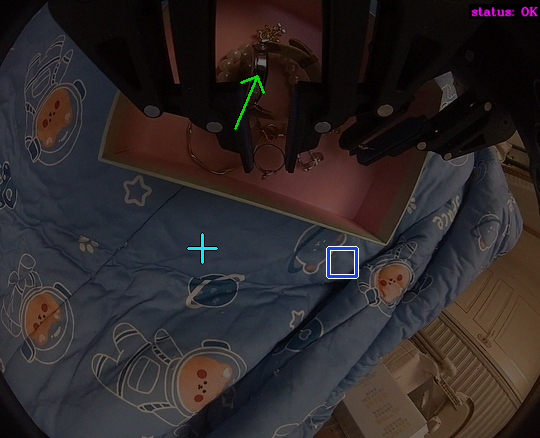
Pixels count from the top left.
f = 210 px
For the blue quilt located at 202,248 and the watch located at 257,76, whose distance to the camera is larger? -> the blue quilt
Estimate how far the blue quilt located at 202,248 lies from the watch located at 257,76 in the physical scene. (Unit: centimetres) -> 12.6 centimeters
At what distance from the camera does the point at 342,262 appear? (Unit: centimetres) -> 19.7 centimeters
